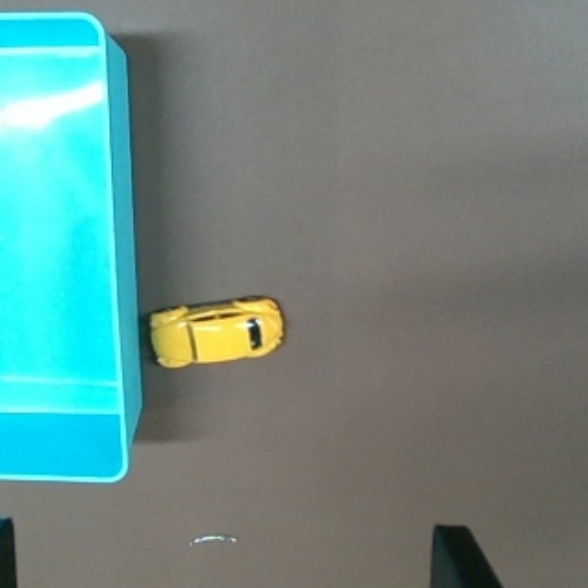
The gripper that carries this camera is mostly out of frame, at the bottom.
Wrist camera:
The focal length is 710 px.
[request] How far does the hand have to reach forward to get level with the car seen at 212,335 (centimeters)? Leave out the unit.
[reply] 39.4
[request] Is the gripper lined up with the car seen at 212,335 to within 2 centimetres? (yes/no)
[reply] no
